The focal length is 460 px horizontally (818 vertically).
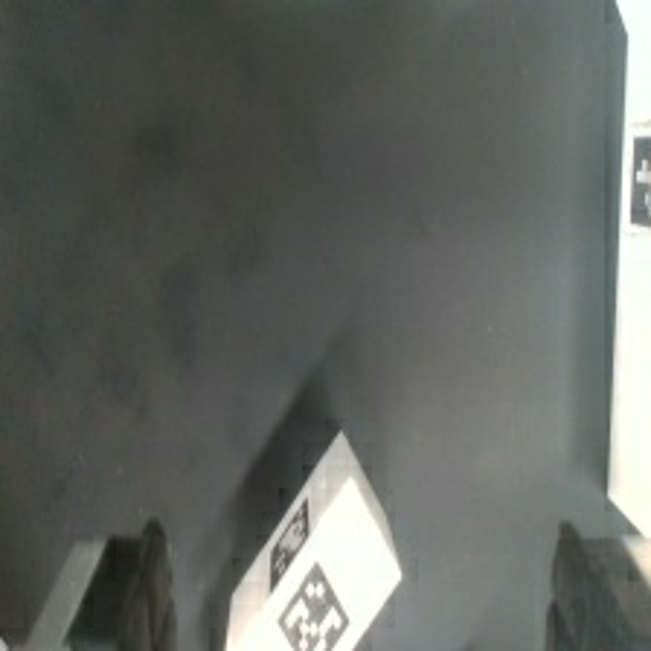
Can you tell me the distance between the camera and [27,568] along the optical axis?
0.18m

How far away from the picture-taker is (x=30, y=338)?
0.575 feet

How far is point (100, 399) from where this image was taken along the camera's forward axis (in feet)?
0.59

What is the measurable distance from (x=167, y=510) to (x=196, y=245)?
63 millimetres

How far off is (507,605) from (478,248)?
0.10 m

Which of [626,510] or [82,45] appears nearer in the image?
[82,45]

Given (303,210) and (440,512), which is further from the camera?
(440,512)

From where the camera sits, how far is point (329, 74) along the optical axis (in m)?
0.18

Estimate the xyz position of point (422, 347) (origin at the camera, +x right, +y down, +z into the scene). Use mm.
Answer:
(39, 6, 193)

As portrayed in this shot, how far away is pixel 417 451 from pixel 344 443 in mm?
34

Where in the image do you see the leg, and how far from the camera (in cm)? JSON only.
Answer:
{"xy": [321, 553], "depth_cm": 16.7}

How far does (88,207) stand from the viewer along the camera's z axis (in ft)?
0.57

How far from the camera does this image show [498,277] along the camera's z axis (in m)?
0.19

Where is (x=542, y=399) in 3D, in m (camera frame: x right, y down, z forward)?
(0.093, 0.020, 0.202)

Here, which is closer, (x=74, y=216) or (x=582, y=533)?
(x=74, y=216)

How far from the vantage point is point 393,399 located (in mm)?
195

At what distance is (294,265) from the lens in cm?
18.4

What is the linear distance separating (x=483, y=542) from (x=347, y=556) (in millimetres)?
74
